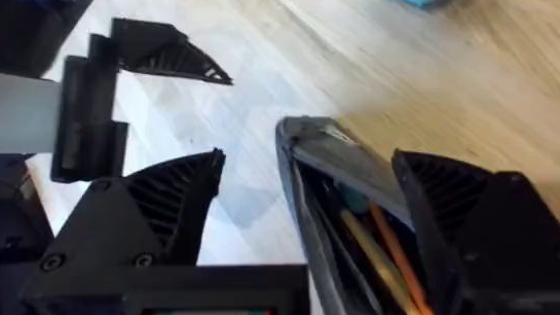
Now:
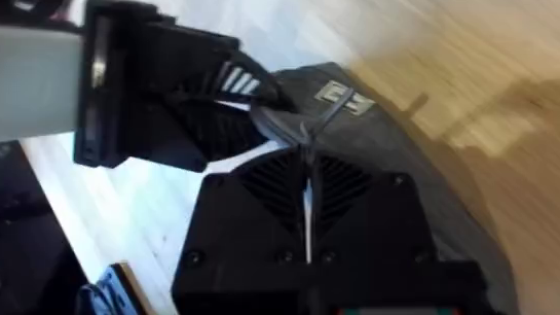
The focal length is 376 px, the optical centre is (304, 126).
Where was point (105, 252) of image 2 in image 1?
hidden
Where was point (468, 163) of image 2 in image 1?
hidden
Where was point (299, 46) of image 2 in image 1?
[298, 106]
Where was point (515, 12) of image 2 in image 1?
[456, 88]
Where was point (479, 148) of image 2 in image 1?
hidden
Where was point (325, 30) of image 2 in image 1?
[319, 95]
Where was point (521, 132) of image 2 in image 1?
hidden
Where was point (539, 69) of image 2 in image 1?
[475, 128]
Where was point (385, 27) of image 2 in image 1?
[365, 94]
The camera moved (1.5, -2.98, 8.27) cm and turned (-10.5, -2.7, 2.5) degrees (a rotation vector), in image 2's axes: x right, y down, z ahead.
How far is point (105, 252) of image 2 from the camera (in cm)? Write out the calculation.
Match in image 1: hidden, so can't triangulate
Depth by eye ≈ 46.6 cm
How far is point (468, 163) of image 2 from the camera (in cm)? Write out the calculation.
Match in image 1: hidden, so can't triangulate
Depth by eye ≈ 26.8 cm
